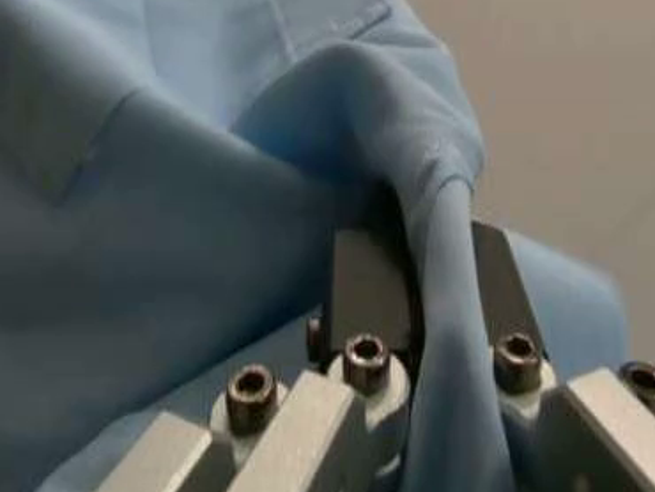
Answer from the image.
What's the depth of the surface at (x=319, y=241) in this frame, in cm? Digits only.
14.7
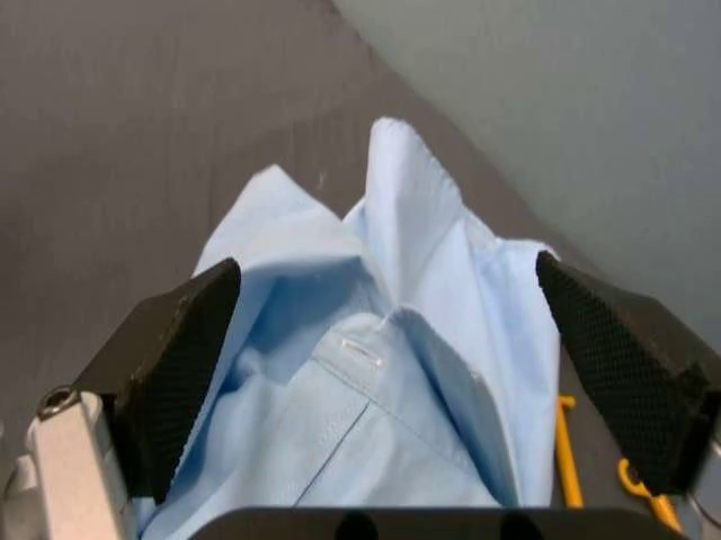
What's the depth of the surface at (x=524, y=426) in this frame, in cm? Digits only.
25.8
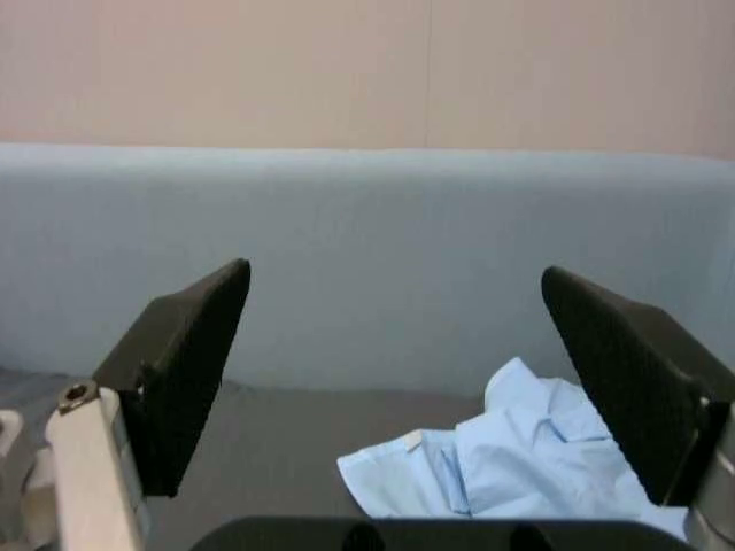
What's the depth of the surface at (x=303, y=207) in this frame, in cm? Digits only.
72.2
